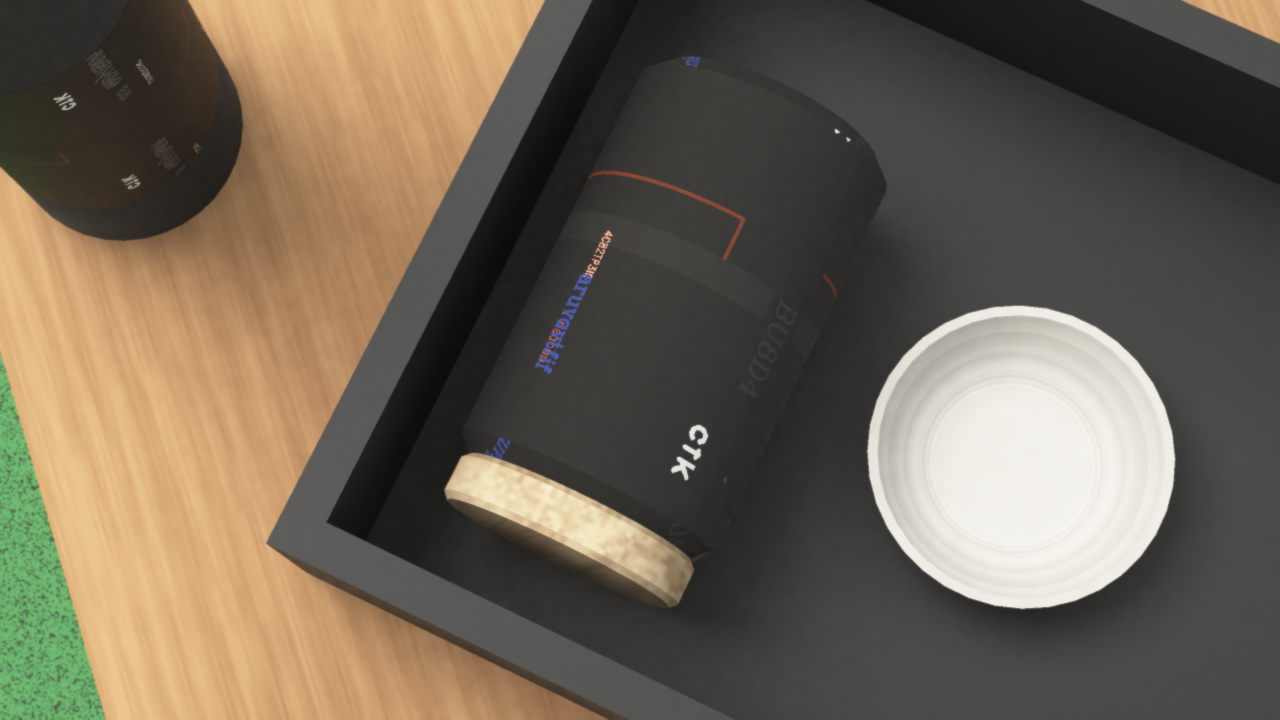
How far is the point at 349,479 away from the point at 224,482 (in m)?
0.089

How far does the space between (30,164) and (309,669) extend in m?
0.178

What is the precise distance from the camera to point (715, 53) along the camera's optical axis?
747 millimetres

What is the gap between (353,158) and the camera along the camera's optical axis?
0.744 m

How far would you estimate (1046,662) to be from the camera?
0.706m

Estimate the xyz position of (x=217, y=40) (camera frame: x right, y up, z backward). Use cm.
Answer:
(-14.0, 10.6, -75.3)

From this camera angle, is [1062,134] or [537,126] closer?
[537,126]

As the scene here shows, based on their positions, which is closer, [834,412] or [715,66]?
[715,66]

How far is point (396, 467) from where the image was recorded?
2.329ft

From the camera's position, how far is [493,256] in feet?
2.320

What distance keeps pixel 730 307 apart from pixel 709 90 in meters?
0.065

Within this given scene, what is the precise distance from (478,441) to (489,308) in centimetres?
8.3

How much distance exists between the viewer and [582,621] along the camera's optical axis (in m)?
0.710

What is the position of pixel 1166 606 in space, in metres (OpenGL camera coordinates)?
(0.164, -0.077, -0.709)

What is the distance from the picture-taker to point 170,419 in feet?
2.386

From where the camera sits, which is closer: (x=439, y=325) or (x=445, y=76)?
(x=439, y=325)

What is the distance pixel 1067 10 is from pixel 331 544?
0.270 m

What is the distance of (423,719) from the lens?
70.7 cm

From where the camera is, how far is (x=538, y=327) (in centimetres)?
65.8

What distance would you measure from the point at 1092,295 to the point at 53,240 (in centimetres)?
33.6

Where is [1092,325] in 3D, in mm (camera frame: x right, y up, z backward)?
(144, 11, -727)
